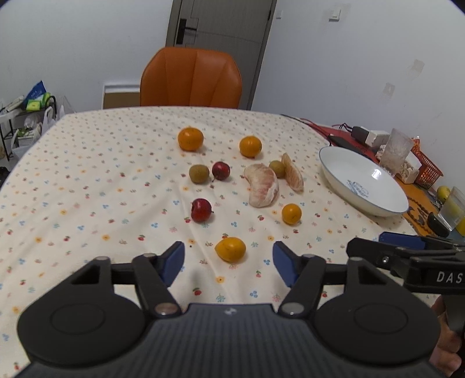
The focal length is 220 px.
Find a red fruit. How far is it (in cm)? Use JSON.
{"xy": [220, 171], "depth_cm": 30.1}
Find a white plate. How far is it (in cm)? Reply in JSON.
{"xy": [352, 175], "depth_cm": 40.5}
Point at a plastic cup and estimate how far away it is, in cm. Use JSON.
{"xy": [399, 144], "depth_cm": 42.1}
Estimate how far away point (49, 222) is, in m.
0.18
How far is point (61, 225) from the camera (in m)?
0.19
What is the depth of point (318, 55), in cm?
109.7
